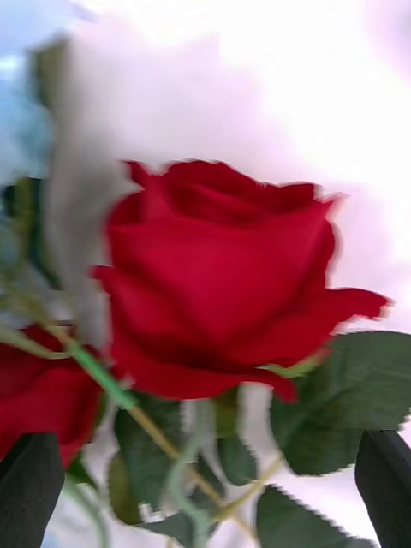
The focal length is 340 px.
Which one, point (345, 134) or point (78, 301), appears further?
point (78, 301)

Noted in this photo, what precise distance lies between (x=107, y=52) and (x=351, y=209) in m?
0.112

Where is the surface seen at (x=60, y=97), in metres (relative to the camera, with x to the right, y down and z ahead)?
(-0.060, -0.076, 0.142)

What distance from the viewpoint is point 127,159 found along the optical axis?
0.141m

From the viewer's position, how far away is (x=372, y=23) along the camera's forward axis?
106mm

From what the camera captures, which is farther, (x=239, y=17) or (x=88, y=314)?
(x=88, y=314)

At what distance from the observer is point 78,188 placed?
0.151 meters

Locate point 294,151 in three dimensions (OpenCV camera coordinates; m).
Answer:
(0.034, -0.045, 0.123)

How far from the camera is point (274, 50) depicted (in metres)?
0.116

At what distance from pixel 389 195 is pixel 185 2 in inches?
3.95

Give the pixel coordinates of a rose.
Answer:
(222,274)

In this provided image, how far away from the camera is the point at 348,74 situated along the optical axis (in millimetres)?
112

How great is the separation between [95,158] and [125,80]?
1.32 inches

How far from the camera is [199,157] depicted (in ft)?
0.435

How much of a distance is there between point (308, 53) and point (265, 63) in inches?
0.58

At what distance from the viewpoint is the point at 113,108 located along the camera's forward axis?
136 mm

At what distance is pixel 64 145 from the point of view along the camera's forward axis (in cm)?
14.8
